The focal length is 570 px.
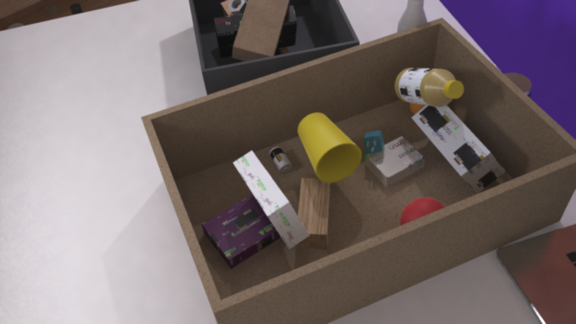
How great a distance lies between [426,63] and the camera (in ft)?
3.822

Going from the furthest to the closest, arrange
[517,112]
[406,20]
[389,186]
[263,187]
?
[406,20] > [389,186] > [517,112] > [263,187]

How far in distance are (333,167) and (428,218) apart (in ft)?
0.879

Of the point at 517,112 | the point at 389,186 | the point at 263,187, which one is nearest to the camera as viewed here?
the point at 263,187

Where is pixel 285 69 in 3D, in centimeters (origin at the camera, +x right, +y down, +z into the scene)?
(-0.4, -16.7, 104.0)

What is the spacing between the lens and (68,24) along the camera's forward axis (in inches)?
58.39

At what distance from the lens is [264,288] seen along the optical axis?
75.0 centimetres

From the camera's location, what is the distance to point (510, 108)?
98.5 cm

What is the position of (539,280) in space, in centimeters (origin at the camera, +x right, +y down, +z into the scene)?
(39.6, 18.7, 90.4)

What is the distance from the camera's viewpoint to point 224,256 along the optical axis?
962 mm

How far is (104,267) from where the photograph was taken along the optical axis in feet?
3.244

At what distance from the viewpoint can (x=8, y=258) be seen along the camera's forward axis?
3.331ft

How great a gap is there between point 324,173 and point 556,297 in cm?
41.9

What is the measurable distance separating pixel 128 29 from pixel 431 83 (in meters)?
0.826

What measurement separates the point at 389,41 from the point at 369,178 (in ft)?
0.853

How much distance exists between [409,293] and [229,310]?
322 mm

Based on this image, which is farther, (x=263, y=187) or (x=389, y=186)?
(x=389, y=186)

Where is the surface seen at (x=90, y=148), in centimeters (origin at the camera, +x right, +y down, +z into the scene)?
(-40.5, -2.7, 118.0)

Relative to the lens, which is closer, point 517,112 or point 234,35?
point 517,112

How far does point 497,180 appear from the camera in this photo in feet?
3.451

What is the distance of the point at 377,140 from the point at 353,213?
143 millimetres

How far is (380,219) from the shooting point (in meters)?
1.012

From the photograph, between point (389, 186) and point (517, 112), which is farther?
point (389, 186)
